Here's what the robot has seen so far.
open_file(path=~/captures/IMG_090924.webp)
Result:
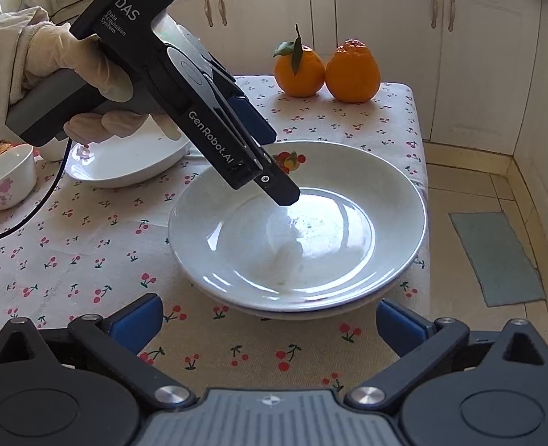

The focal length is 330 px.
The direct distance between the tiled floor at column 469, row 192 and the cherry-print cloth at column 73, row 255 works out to 1247 mm.
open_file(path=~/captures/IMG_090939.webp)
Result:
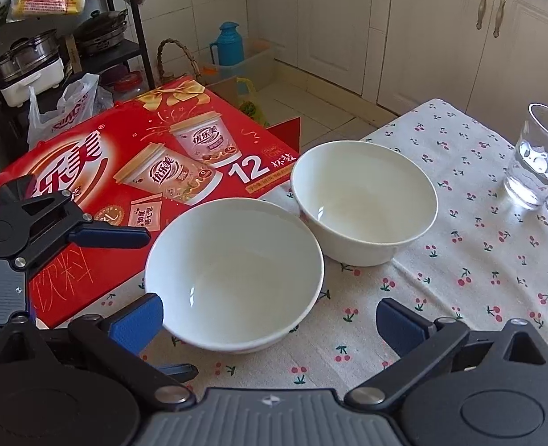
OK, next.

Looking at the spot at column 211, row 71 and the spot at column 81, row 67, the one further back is the spot at column 211, row 71.
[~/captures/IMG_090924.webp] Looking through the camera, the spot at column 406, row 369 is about 67 mm away.
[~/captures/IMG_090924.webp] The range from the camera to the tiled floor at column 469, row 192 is 1092 mm.
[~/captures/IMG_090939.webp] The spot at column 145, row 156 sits 394 mm from the camera.
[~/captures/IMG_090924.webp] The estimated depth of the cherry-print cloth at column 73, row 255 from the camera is 264 mm.
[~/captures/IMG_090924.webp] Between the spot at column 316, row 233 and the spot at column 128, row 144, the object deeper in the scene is the spot at column 128, row 144.
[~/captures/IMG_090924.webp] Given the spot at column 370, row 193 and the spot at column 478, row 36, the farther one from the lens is the spot at column 478, row 36.
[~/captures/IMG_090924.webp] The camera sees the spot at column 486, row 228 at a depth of 956 mm.
